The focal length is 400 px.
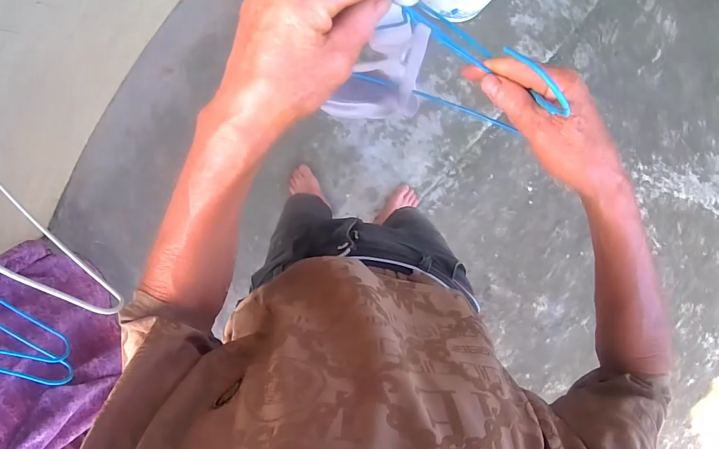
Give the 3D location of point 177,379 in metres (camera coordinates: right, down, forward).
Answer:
(-0.124, 0.105, 0.237)

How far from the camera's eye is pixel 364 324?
264mm

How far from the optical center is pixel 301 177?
131.0 centimetres

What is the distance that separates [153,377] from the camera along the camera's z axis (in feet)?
0.740

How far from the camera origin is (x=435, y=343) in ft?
0.916

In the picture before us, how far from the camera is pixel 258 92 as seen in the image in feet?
0.681

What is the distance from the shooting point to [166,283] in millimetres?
278

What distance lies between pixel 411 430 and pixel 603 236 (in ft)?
0.705

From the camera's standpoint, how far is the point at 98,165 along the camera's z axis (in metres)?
1.368

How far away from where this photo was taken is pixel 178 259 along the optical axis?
0.885 ft

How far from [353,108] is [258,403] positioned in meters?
0.390

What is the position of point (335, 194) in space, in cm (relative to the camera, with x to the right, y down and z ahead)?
(-7.9, -9.8, 132.5)

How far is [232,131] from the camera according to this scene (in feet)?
0.724

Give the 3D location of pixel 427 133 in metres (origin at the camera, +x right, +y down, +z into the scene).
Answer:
(0.229, -0.305, 1.288)
